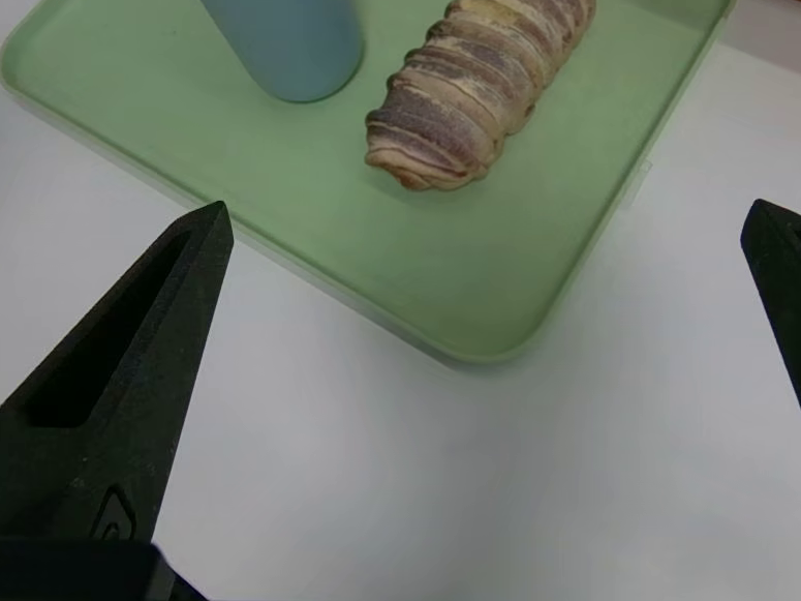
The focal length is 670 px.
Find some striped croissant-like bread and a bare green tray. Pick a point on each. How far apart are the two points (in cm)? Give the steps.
Striped croissant-like bread: at (469, 83), depth ≈ 31.8 cm
Bare green tray: at (460, 259), depth ≈ 33.2 cm
Gap across the image ≈ 8.4 cm
Depth gap = 33.2 - 31.8 = 1.4 cm
Total distance = √(gap across the image² + depth gap²) = √(8.4² + 1.4²) = 8.5 cm
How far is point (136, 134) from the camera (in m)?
0.39
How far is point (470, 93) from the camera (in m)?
0.32
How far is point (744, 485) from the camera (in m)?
0.28
